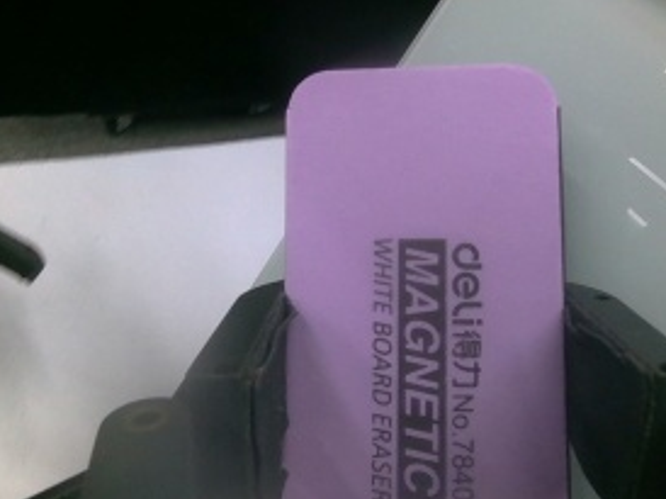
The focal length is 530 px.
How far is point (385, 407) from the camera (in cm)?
9.0
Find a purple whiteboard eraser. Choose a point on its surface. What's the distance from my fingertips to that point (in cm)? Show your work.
Where the fingertips would meet: pixel (415, 320), depth ≈ 11.2 cm
Purple whiteboard eraser: pixel (426, 441), depth ≈ 8.9 cm
Ahead = object depth - fingertip depth = 8.9 - 11.2 = -2.3 cm
Right of the fingertips ≈ 0.0 cm
Down from the fingertips ≈ 1.9 cm
Straight-line distance = √(ahead² + right² + down²) = √((-2.3)² + 0.0² + 1.9²) = 3.0 cm
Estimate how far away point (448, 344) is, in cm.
9.0
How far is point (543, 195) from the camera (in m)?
0.09
